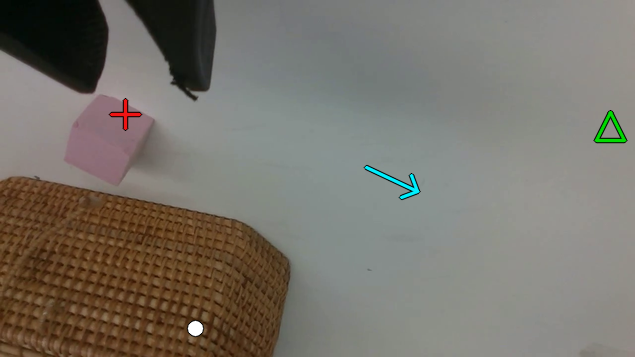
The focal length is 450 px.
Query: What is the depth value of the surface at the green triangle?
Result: 0.224 metres
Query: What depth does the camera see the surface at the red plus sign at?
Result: 0.266 metres
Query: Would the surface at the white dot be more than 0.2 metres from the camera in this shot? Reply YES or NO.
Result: YES
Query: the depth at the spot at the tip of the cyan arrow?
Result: 0.279 metres
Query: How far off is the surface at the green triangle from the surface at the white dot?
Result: 0.253 metres
